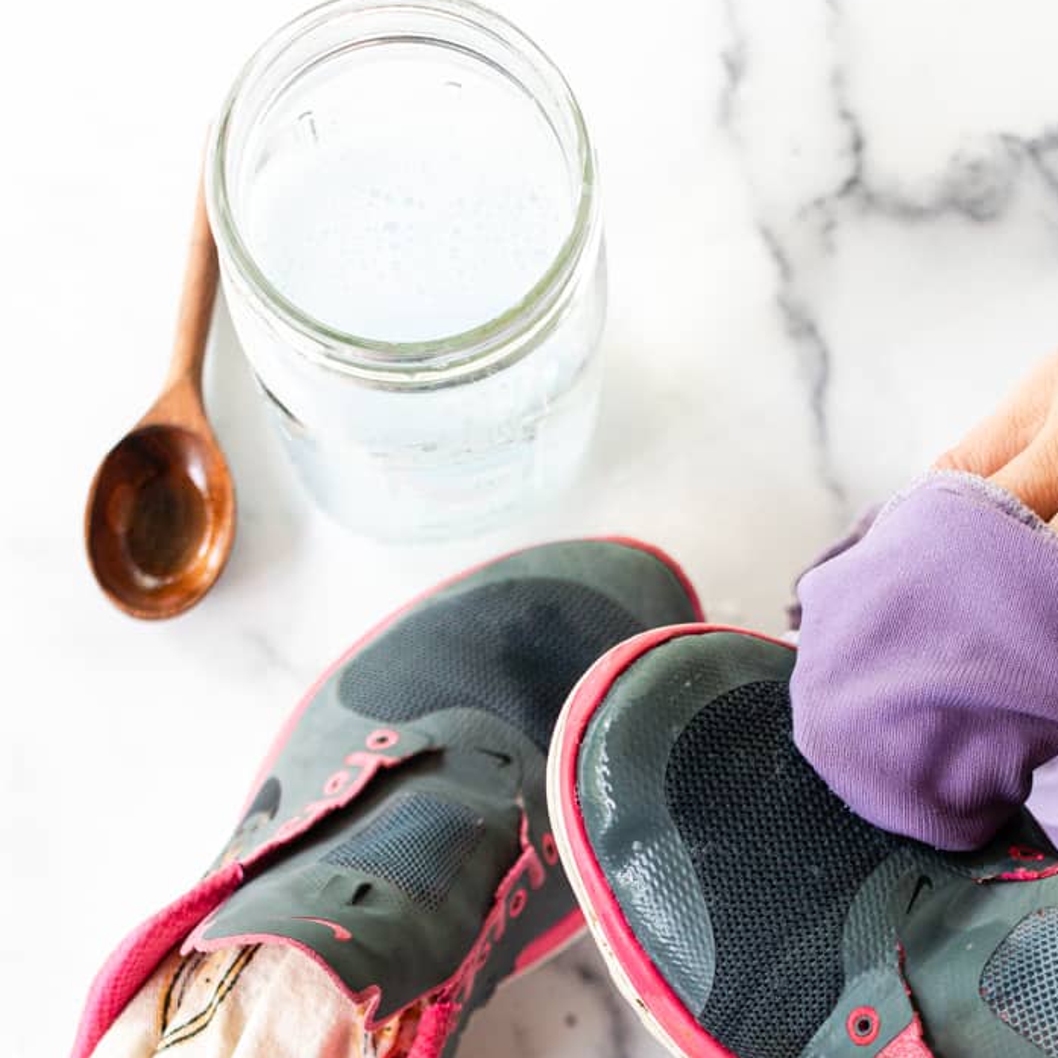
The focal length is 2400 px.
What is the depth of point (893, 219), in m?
0.66
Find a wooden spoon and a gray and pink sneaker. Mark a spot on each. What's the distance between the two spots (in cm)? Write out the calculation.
Wooden spoon: at (167, 474), depth ≈ 65.5 cm
Gray and pink sneaker: at (375, 890), depth ≈ 58.9 cm
Difference in the image plane ≈ 12.9 cm
Depth difference = 65.5 - 58.9 = 6.6 cm
Straight-line distance = sqrt(difference in the image plane^2 + depth difference^2) = sqrt(12.9^2 + 6.6^2) = 14.5 cm
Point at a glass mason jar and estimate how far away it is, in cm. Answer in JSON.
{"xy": [416, 255], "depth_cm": 57.6}
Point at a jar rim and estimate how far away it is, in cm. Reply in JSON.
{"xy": [457, 343], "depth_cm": 55.1}
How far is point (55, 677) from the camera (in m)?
0.66
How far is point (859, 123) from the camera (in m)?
0.67
